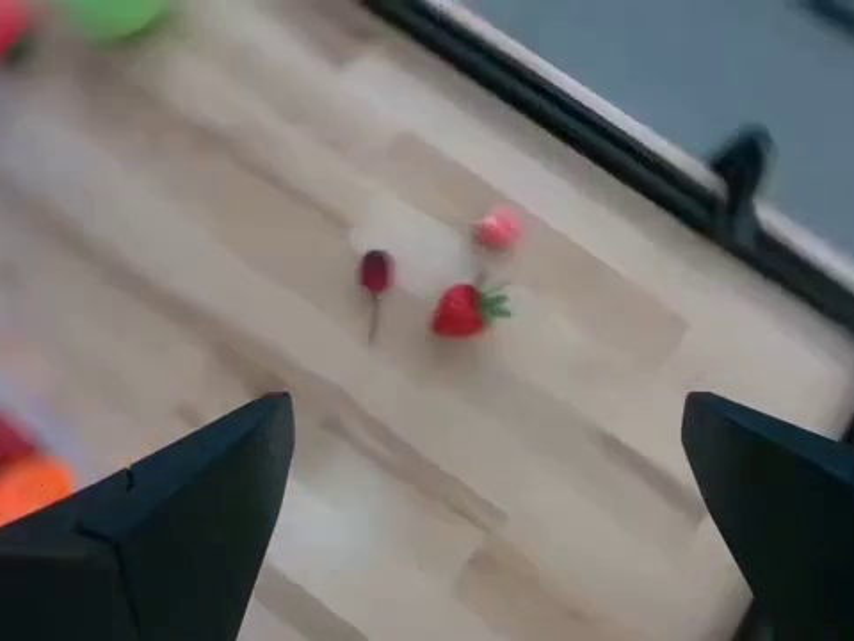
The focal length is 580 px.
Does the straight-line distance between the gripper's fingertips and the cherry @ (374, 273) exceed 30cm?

Nope.

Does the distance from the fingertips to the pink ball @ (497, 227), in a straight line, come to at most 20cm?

Nope.

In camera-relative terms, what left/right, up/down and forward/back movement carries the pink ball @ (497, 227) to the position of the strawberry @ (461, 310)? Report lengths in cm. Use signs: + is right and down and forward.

[-2.2, 5.0, -1.4]

